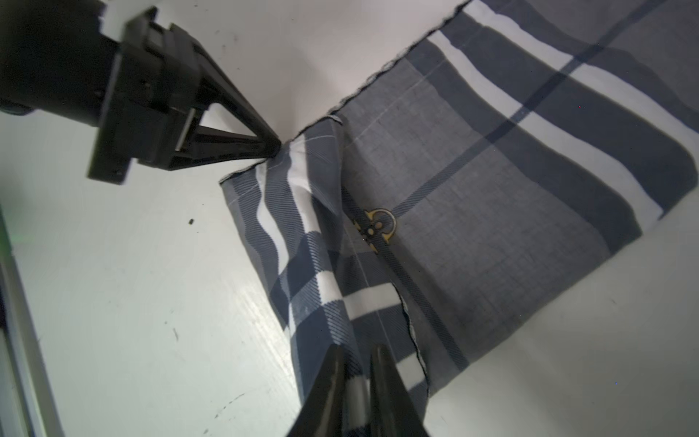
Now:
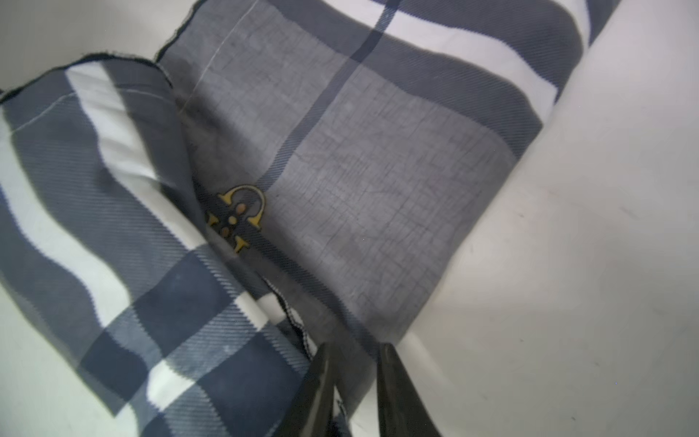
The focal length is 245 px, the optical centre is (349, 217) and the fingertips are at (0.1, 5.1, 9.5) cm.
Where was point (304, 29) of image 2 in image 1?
[452, 107]
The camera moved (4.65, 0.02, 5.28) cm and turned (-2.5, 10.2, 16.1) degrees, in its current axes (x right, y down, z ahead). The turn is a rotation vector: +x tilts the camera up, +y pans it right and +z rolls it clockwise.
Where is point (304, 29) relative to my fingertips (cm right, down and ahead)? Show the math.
Match in image 1: (452, 107)
Lens distortion: small
Without the rotation = (452, 107) rotated by (2.5, -10.2, -16.1) degrees = (372, 81)
Disparity in x = 372 − 304 = 68 px
Pixels from centre = 372 − 349 = 23 px
Depth = (focal length × move right − pixels from centre × move ahead) / disparity = (245 × 4.65 − 23 × 5.28) / 68 = (1139.25 − 121.44) / 68 = 1017.81 / 68 = 15.0 cm
Right of the camera ≈ -2.7 cm
Down from the camera ≈ -10.8 cm
Offset = (right, down, depth) − fingertips = (-2.7, -10.8, 15.0) − (0.1, 5.1, 9.5) = (-2.8, -15.9, 5.5) cm
Between the fingers? no
